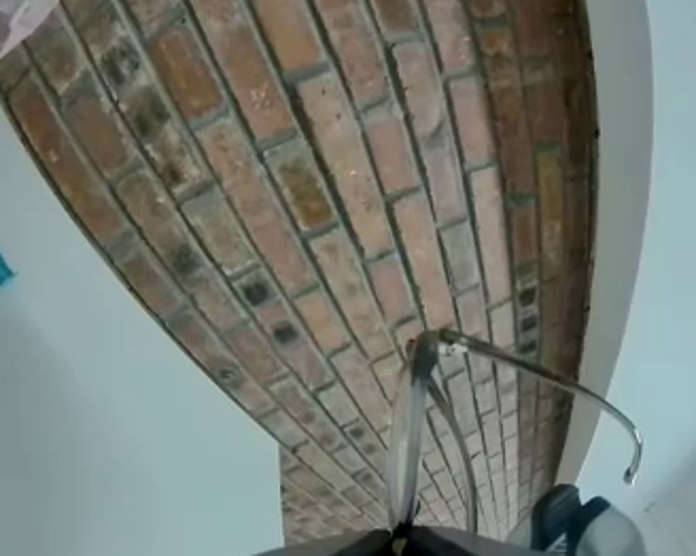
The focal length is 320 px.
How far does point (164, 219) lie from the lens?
1.281 ft

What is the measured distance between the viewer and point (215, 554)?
28.7 centimetres

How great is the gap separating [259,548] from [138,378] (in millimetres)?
294

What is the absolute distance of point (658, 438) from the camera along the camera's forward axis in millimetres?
647

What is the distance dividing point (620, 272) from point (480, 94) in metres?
0.345

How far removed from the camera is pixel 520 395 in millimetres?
704

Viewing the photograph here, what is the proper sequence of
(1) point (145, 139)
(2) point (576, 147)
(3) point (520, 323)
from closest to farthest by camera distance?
(1) point (145, 139) → (2) point (576, 147) → (3) point (520, 323)

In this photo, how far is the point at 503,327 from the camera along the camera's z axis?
1.874 ft

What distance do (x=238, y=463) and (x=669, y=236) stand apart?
74.1 centimetres

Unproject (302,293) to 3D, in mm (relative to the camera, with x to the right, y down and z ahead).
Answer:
(-65, 22, 467)

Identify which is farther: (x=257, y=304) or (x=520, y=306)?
(x=520, y=306)

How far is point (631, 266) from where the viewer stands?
388 millimetres

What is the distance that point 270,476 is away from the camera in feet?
1.615

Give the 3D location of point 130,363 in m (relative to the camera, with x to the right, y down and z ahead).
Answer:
(-0.265, 0.087, 0.351)

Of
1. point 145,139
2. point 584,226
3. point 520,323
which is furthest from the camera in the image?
point 520,323

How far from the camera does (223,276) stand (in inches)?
17.12

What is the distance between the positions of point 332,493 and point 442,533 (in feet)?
2.581

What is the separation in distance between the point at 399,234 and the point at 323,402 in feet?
1.075

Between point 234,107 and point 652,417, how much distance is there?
110.9cm

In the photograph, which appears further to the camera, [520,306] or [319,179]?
[520,306]

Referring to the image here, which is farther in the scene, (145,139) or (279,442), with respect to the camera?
(279,442)

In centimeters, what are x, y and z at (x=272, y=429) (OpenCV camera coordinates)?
(-15.3, 28.1, 56.5)

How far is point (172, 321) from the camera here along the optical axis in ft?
1.452
